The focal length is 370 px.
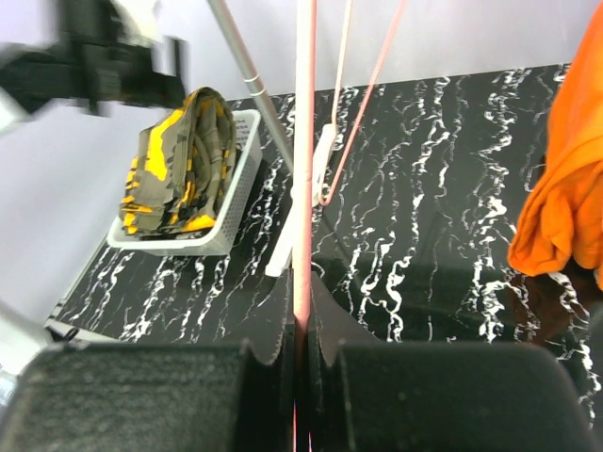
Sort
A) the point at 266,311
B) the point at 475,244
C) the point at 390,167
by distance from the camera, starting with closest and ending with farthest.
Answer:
the point at 266,311 < the point at 475,244 < the point at 390,167

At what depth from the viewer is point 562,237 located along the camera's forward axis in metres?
0.40

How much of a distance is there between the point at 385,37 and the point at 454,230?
0.45 m

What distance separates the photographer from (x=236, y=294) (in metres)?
0.67

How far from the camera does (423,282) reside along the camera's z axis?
56.0 centimetres

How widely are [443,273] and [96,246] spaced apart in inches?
31.94

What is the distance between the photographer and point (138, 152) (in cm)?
72.9

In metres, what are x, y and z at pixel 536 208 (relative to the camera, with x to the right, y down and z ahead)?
(0.261, -0.024, 0.413)

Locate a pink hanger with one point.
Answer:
[303, 141]

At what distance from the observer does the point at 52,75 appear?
0.39 metres

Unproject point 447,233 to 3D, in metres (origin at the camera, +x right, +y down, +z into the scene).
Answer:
(0.228, 0.005, 0.593)

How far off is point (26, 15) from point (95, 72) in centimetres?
58.2

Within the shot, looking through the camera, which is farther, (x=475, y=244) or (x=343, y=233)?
(x=343, y=233)

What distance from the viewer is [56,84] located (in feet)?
1.30

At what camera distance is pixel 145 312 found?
0.72 m

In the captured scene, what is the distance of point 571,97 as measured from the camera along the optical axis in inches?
18.53

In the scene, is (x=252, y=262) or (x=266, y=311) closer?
(x=266, y=311)

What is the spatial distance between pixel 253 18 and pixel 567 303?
0.81 metres
